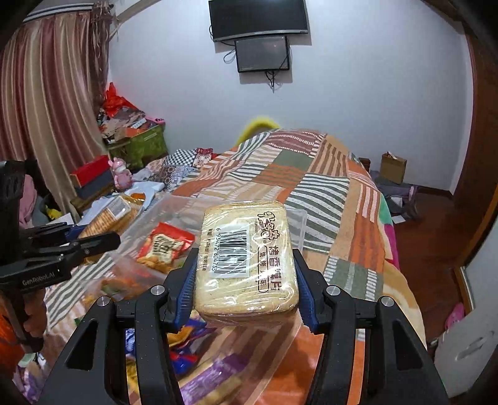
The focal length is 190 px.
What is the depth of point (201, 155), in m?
1.09
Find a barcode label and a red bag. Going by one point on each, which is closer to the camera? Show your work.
Barcode label: at (230, 255), depth ≈ 10.2 cm
Red bag: at (113, 103), depth ≈ 149.4 cm
Depths: 10.2 < 149.4
Closer to the camera: barcode label
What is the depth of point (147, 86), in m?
1.48
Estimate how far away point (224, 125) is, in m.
1.59
